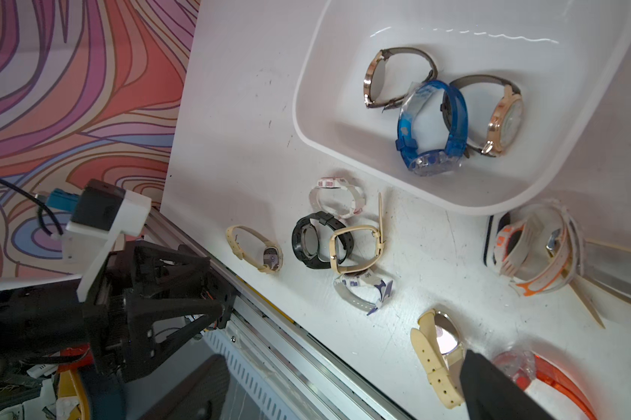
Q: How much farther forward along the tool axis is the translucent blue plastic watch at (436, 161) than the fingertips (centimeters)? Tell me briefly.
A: About 16.1 centimeters along the axis.
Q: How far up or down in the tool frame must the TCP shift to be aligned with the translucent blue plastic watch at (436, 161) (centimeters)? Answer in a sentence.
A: It's 3.4 centimeters up in the gripper's frame.
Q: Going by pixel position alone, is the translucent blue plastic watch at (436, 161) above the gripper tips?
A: Yes.
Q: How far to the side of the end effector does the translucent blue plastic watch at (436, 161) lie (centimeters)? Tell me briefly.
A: 7.3 centimeters right.
